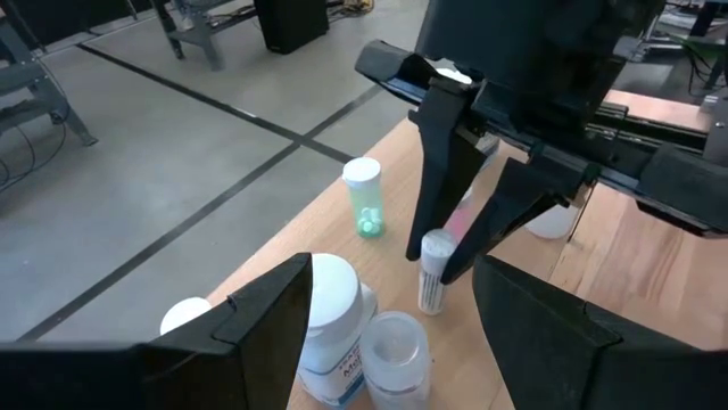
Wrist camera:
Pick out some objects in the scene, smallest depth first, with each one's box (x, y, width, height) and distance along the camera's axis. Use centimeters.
- white round lid: [307, 254, 56, 83], 15.9 cm
- white pill bottle: [298, 254, 80, 155], 16.9 cm
- clear plastic vial: [361, 312, 70, 98], 17.0 cm
- clear plastic vial: [419, 229, 38, 86], 19.7 cm
- white round lid: [421, 229, 36, 47], 19.7 cm
- clear plastic vial: [342, 157, 42, 81], 25.6 cm
- white round lid: [342, 157, 39, 31], 25.9 cm
- gray metal stand: [0, 17, 98, 129], 212.0 cm
- gray metal stand: [151, 0, 106, 71], 299.0 cm

